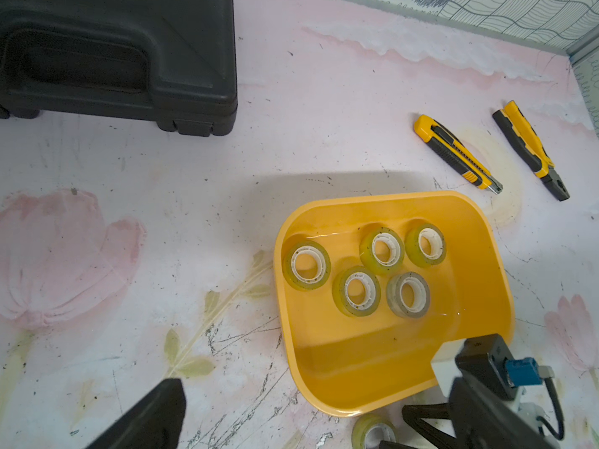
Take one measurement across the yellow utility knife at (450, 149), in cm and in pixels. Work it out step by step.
Actual size ≈ 15.4 cm
Edge pixels: (418, 119), (498, 193)
Size in the image = √((498 - 418)² + (193 - 119)²) = 109 px
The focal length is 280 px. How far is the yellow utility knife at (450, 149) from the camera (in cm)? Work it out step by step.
Depth = focal length · actual size / size in the image = 280 · 15.4 / 109 = 39.6 cm
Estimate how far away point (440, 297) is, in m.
0.339
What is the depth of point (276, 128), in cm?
32.5
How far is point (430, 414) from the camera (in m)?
0.267
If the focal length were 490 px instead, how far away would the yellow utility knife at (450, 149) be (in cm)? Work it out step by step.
Depth = focal length · actual size / size in the image = 490 · 15.4 / 109 = 69.2 cm
